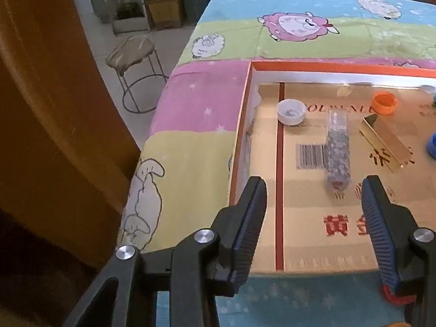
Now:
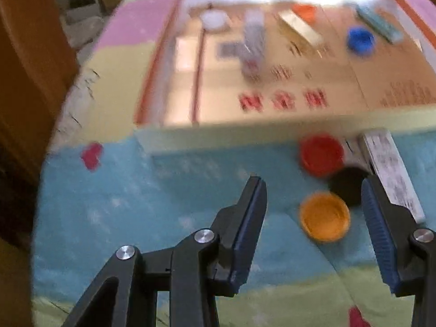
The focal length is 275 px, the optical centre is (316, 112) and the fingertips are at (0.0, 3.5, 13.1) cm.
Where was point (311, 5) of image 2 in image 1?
[389, 91]
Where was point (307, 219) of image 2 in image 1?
out of view
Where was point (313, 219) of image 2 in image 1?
out of view
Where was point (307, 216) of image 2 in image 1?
out of view
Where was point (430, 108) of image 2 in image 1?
out of view
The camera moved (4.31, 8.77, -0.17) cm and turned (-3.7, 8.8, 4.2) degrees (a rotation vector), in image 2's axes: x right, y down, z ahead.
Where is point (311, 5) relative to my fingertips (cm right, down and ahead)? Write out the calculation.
Match in image 1: (389, 91)
Lens distortion: too large to triangulate
Depth by eye ≈ 32.5 cm
Right of the camera ≈ -0.6 cm
Down from the camera ≈ -13.4 cm
Offset = (right, down, depth) − fingertips = (-0.6, -13.4, 32.5) − (0.0, 3.5, 13.1) = (-0.6, -16.9, 19.4) cm
Is that point where the fingertips would close? no
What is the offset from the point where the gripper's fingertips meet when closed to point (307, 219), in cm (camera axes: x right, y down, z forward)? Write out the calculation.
Match in image 1: out of view, so can't triangulate
Depth by eye ≈ 16.0 cm
Right of the camera ≈ -0.6 cm
Down from the camera ≈ 6.6 cm
Offset = (right, down, depth) − fingertips = (-0.6, 6.6, 16.0) − (0.0, 3.5, 13.1) = (-0.6, 3.1, 2.9) cm
Is that point where the fingertips would close? no
